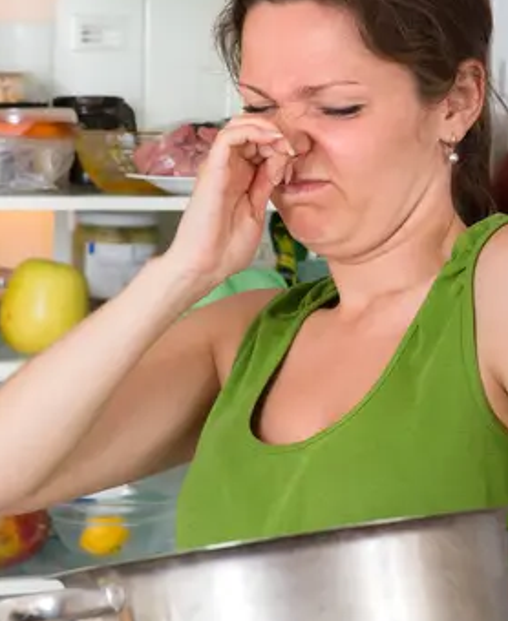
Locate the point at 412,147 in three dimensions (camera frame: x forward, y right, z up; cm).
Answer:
(110, 9, 9)

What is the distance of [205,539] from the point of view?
1.11 metres

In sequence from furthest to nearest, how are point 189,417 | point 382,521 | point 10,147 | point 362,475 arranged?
point 10,147 > point 189,417 > point 362,475 > point 382,521

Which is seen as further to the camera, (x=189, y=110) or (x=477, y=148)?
(x=189, y=110)

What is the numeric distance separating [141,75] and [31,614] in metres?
1.80

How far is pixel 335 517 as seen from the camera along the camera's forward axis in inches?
40.7

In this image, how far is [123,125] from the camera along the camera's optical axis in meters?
2.40

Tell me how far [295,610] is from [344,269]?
381 millimetres

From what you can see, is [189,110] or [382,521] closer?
[382,521]

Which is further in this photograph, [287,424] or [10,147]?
[10,147]

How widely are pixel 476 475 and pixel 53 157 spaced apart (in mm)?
1368

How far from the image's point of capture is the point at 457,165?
1183 millimetres

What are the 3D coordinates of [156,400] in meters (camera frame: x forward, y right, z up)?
(1.24, -0.06, -0.06)

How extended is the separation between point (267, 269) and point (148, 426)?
3.38 feet

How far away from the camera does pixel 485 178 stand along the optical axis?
1215 mm

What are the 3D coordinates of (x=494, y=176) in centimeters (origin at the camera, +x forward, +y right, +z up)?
(192, 24, 14)

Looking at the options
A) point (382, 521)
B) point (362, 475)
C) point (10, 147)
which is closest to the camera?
point (382, 521)

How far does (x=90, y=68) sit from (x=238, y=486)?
152 centimetres

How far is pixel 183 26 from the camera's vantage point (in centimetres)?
256

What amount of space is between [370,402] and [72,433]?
0.20 meters

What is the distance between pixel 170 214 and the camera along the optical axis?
2.55 meters

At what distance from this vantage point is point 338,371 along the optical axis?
113 centimetres

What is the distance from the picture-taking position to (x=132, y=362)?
1.14 m
